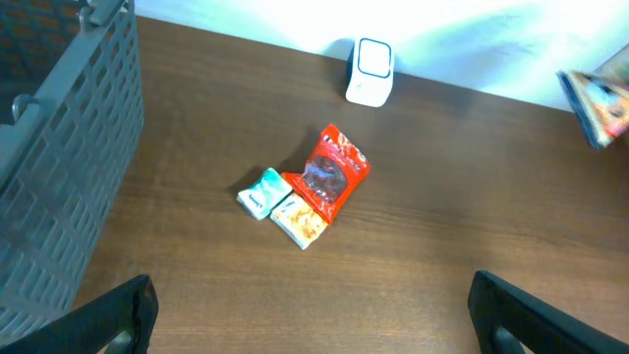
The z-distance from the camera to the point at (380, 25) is 689 mm.
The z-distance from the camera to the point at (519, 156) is 747 mm.
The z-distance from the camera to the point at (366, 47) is 665 mm.
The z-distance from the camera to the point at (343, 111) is 670 mm.
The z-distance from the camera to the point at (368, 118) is 678 mm.
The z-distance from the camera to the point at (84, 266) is 389 mm.
